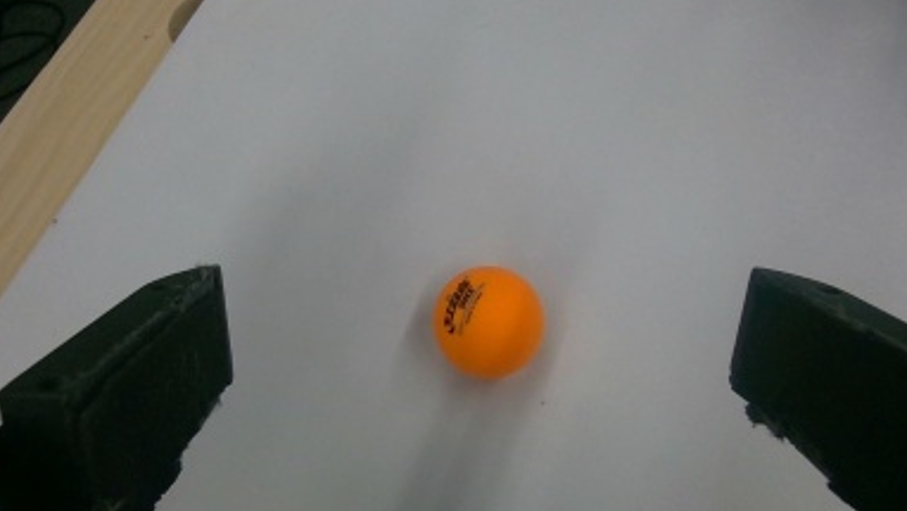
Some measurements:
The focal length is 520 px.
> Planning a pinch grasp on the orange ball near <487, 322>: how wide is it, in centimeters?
3.9
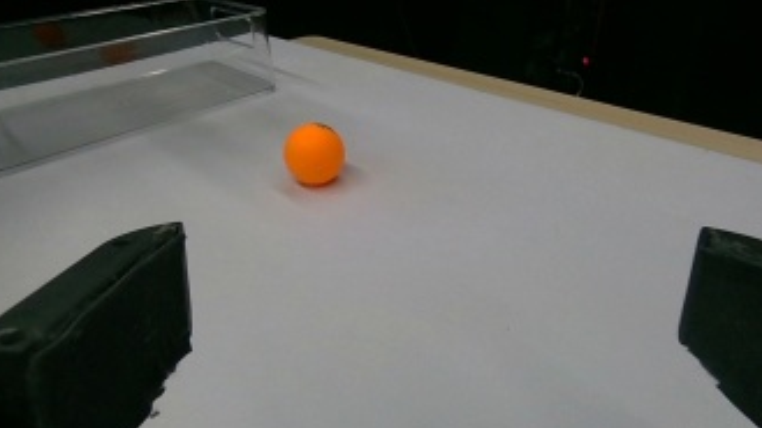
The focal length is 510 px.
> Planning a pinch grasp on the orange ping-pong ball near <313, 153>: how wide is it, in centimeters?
3.9
